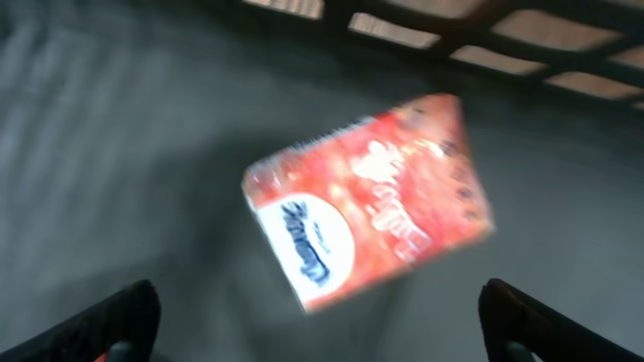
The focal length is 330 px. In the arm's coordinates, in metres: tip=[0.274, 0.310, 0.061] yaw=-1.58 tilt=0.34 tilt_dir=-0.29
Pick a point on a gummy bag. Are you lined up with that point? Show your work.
Gummy bag: pixel (367, 201)
Going straight down, the gripper lands at: (314, 274)
Error right in the picture ≈ 0.017 m
Error up in the picture ≈ 0.026 m
Picture right, in the arm's axes = (cos(yaw), sin(yaw)) = (cos(-1.58), sin(-1.58)) = (-0.009, -1.000)
Picture up, in the arm's axes = (-sin(yaw), cos(yaw)) = (1.000, -0.009)
Move = error right · picture right + error up · picture up = 0.017 · (-0.009, -1.000) + 0.026 · (1.000, -0.009) = (0.026, -0.017) m
Goal = tip + move = (0.274, 0.310) + (0.026, -0.017) = (0.300, 0.293) m
Distance to move = √(0.026² + (-0.017)²) = 0.031 m
Lined up (within 0.02 m)? 0.031 ≥ 0.02, so no
